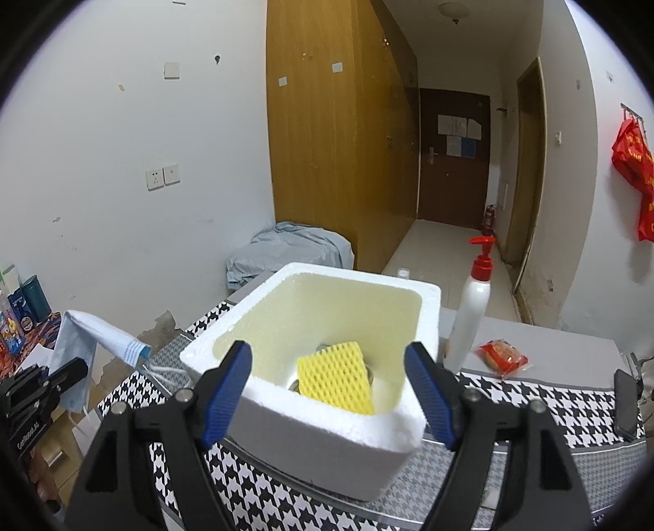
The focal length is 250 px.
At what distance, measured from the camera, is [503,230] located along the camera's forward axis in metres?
2.39

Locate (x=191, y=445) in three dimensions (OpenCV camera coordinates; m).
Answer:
(-0.038, 0.047, 0.051)

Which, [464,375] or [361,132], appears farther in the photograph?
[361,132]

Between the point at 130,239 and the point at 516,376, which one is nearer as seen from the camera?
the point at 516,376

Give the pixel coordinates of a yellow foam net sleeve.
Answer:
(335, 376)

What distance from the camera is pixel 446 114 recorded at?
2.69 m

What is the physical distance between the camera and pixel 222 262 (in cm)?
132.1

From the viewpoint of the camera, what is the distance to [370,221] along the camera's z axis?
1636 millimetres

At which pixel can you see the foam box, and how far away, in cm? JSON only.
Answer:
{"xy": [311, 425], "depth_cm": 11.6}

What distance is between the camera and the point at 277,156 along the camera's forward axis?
1.43 m

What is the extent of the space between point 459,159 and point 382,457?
382.3 centimetres

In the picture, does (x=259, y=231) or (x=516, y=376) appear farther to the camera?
(x=259, y=231)

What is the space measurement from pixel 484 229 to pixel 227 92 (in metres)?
3.47

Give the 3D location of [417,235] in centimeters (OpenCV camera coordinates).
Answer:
(113.5, -53.7, 300.4)

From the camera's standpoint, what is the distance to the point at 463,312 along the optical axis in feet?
0.92

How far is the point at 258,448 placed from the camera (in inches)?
7.27

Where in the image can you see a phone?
(626, 402)

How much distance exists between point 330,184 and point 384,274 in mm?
1066

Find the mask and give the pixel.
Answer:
(90, 339)

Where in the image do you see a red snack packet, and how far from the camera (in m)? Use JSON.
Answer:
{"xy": [503, 358], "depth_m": 0.303}

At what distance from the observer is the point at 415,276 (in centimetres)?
212.0

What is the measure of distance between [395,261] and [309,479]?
2.34 metres
